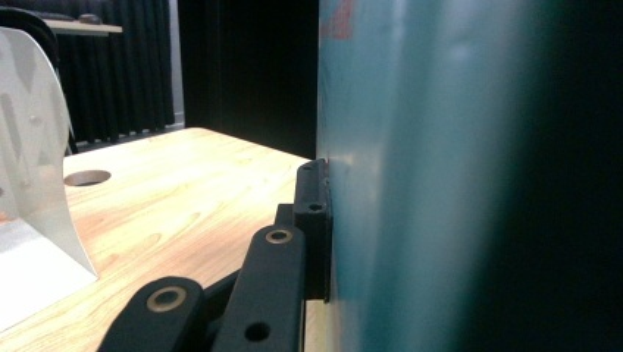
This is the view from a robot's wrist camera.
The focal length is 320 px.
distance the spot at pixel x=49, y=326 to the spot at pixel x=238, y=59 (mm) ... 1271
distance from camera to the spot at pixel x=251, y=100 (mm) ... 1322
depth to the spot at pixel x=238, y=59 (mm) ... 1323
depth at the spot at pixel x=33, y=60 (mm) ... 196
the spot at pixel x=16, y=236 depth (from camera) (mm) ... 274
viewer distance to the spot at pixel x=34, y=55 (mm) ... 194
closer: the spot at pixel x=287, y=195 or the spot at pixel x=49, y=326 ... spot at pixel x=49, y=326
